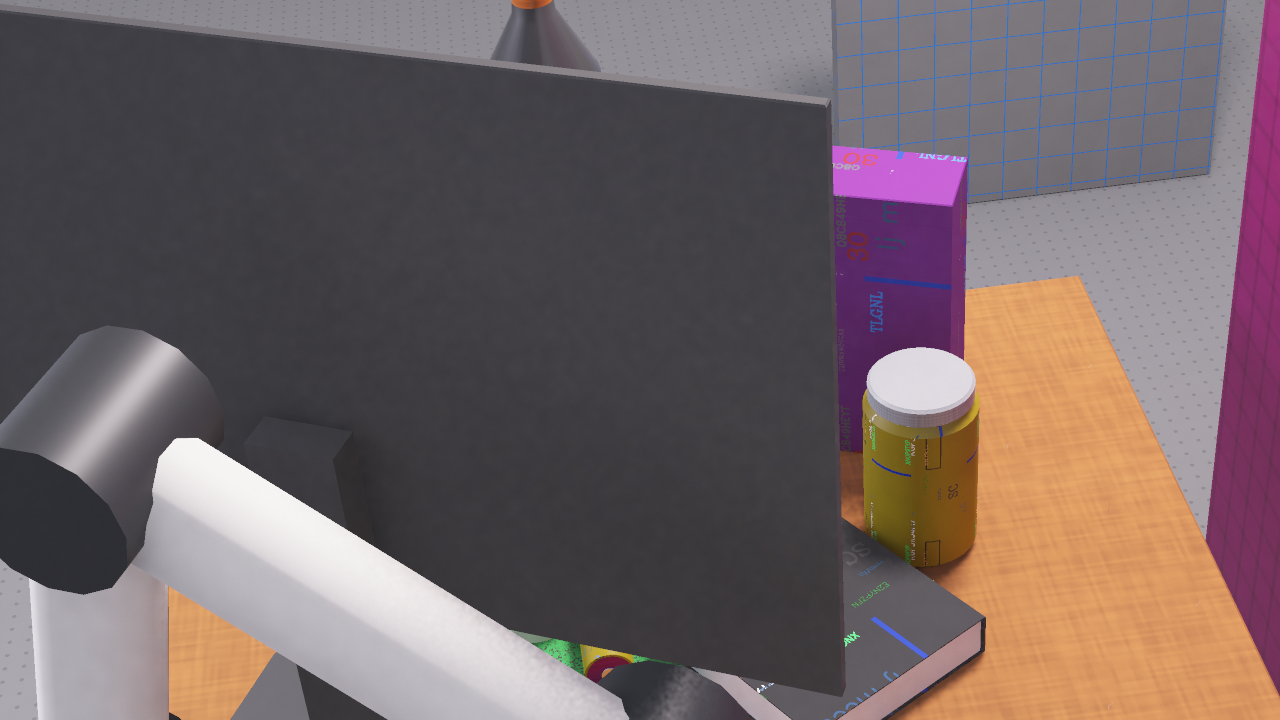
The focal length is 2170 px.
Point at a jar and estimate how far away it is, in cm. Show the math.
Position in the image: (921, 455)
Edge pixels: (921, 348), (921, 566)
Size in the image = 566 - 348 = 218 px
Real size ≈ 15.0 cm
Distance = focal length · real size / size in the image = 2170 · 15.0 / 218 = 149.3 cm
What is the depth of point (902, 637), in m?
1.383
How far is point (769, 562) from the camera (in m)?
1.145
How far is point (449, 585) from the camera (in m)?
1.244
